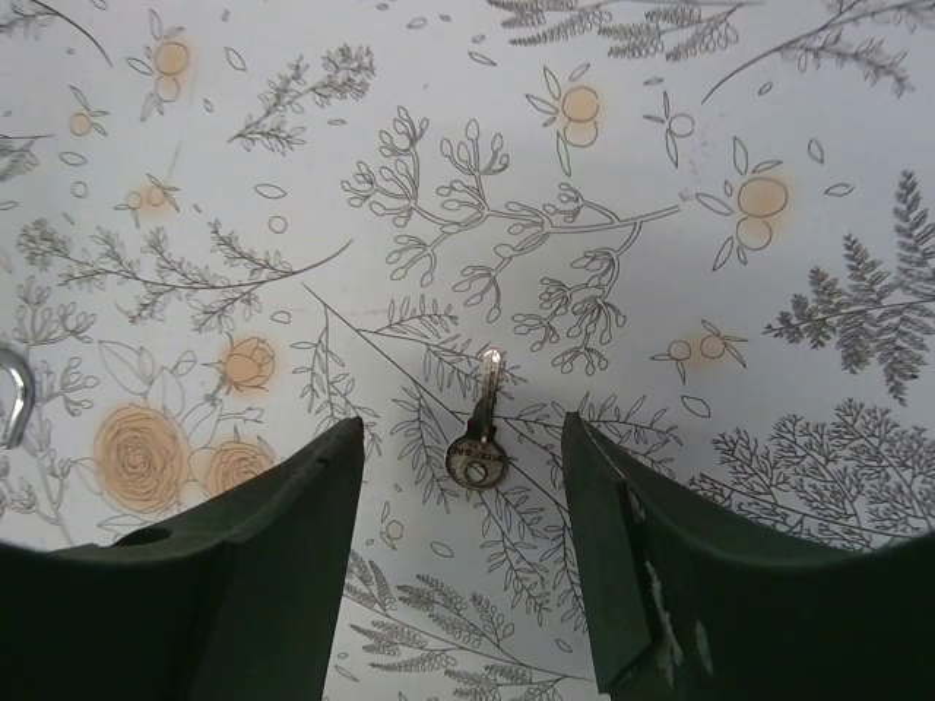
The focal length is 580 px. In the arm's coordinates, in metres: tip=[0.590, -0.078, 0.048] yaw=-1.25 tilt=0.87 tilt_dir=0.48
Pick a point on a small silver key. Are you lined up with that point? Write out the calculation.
Small silver key: at (479, 451)
Where the gripper would land if lowered straight down: (481, 417)
Error right in the image ≈ 0.000 m
Error up in the image ≈ -0.010 m
Image right, in the arm's axes = (cos(yaw), sin(yaw)) = (cos(-1.25), sin(-1.25)) = (0.315, -0.949)
Image up, in the arm's axes = (-sin(yaw), cos(yaw)) = (0.949, 0.315)
Move = error right * image right + error up * image up = 0.000 * (0.315, -0.949) + (-0.010) * (0.949, 0.315) = (-0.009, -0.003) m
Goal = tip + move = (0.590, -0.078) + (-0.009, -0.003) = (0.581, -0.081) m
Distance to move = sqrt((-0.009)^2 + (-0.003)^2) = 0.009 m
Lined up (within 0.02 m)? 0.009 < 0.02, so yes
